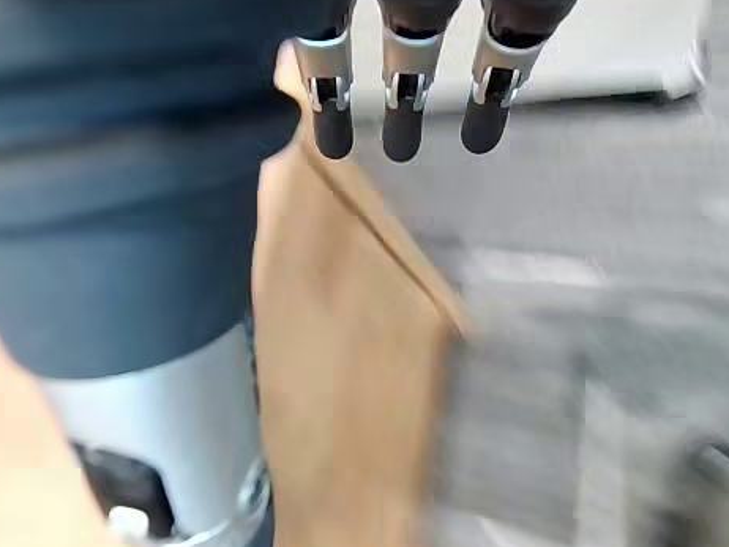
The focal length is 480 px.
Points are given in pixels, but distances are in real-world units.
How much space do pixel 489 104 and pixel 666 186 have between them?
641 millimetres

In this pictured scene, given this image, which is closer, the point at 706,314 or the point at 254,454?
the point at 254,454

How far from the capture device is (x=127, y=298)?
2.50 inches

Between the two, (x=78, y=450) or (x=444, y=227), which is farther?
(x=444, y=227)

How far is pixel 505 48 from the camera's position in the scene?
12.2 centimetres

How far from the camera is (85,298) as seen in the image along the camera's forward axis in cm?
6.2

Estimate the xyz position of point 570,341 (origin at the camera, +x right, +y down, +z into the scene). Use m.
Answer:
(0.265, 0.087, 0.612)

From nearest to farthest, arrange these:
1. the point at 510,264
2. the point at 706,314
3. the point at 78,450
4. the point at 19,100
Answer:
1. the point at 19,100
2. the point at 78,450
3. the point at 706,314
4. the point at 510,264

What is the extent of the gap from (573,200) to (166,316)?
724mm

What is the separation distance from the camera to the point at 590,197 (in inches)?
27.14

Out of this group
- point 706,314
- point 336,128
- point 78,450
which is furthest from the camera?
point 706,314

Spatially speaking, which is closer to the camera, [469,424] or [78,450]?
[78,450]

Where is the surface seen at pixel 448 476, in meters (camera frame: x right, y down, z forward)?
(0.106, 0.256, 0.606)

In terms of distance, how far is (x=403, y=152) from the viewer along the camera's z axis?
17.6 centimetres

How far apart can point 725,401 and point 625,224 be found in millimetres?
251

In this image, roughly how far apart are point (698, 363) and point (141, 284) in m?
0.636

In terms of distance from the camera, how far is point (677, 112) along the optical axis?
0.699 metres

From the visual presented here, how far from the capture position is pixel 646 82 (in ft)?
2.428

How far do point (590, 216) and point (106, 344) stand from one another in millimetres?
714

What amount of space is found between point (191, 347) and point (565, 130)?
80.7 centimetres

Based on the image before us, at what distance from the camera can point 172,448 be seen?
7.9 cm

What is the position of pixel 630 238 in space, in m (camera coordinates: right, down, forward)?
(0.362, -0.048, 0.642)

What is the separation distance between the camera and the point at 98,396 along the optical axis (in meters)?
0.071
